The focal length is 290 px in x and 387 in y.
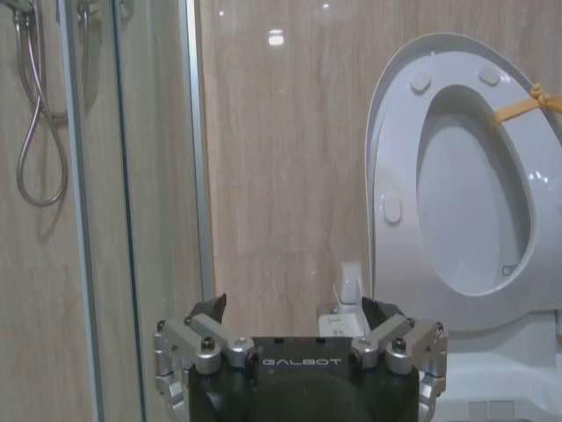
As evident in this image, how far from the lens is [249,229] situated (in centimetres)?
83.7

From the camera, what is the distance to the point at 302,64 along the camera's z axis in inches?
32.86

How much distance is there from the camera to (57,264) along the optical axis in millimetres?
880

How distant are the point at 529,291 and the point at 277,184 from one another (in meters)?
0.590

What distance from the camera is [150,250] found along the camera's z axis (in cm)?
53.3

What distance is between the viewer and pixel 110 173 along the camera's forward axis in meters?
0.417

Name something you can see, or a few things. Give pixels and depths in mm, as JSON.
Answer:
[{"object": "raised lid", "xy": [474, 202], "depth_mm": 576}]

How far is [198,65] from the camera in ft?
2.632

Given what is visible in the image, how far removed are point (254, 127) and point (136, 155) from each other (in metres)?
0.404

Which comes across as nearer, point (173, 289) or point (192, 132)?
point (173, 289)

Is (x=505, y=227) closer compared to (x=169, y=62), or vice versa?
(x=505, y=227)

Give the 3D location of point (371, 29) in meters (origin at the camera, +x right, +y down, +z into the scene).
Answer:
(0.263, -0.405, 0.829)

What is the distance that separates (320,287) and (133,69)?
61.0cm

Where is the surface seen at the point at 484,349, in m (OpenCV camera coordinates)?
(0.358, 0.180, 0.496)

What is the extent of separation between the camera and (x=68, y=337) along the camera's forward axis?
886mm

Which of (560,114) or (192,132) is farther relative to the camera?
(192,132)

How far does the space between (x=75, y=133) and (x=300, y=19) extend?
0.656m

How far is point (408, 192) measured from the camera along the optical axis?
52.3cm
